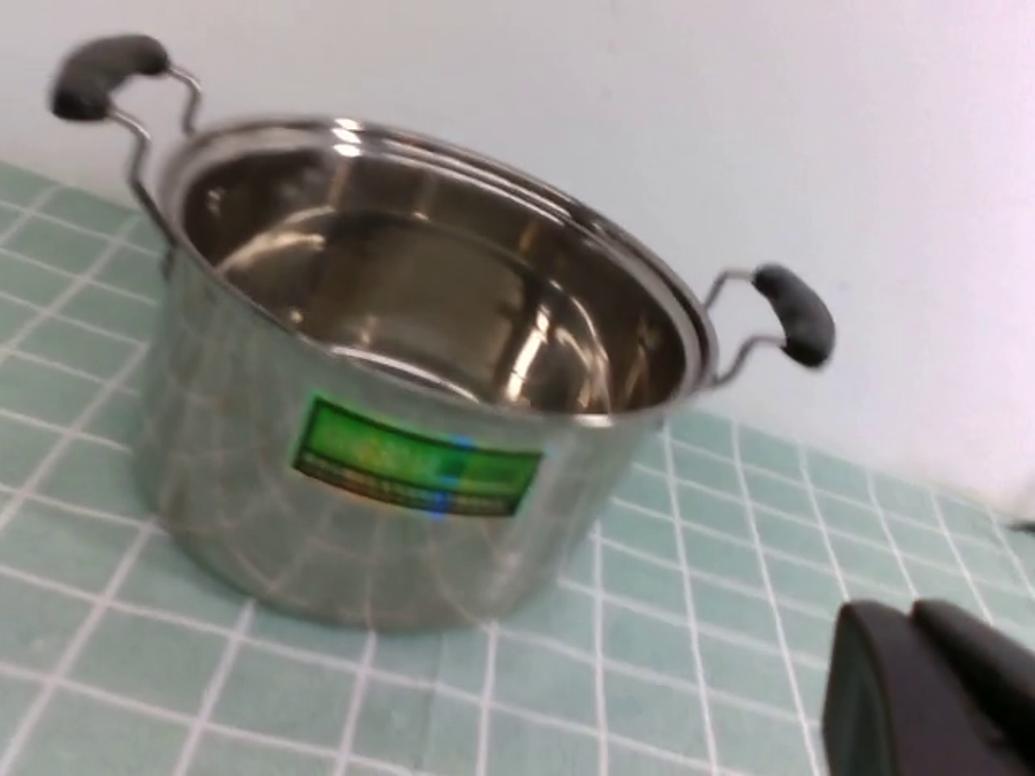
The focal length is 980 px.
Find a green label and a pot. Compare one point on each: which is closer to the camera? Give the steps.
Green label: at (440, 476), depth: about 33.7 cm
Pot: at (418, 359), depth: about 53.4 cm
Compare the depths: 33.7 < 53.4
Answer: green label
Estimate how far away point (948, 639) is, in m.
0.10
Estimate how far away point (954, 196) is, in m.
0.58
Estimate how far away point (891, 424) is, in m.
0.67
